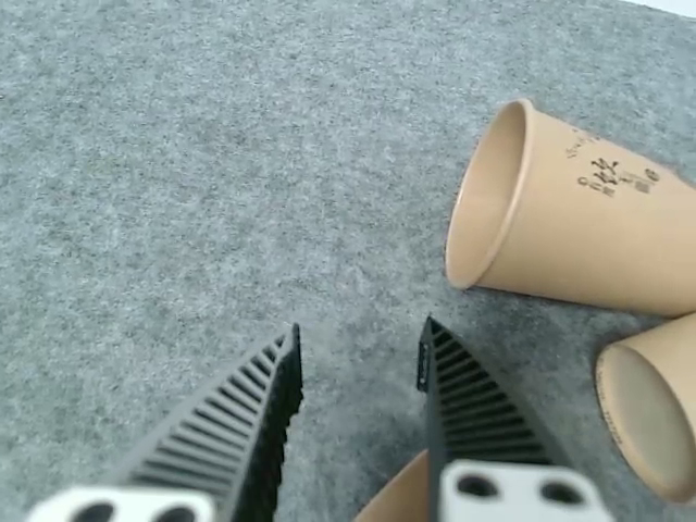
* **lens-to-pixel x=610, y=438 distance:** 6.6 inches
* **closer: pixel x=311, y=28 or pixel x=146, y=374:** Pixel x=146, y=374
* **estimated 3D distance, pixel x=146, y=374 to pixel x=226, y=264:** 1.9 inches
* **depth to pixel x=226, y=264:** 7.5 inches
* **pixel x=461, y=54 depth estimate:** 10.1 inches
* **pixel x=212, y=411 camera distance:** 3.7 inches
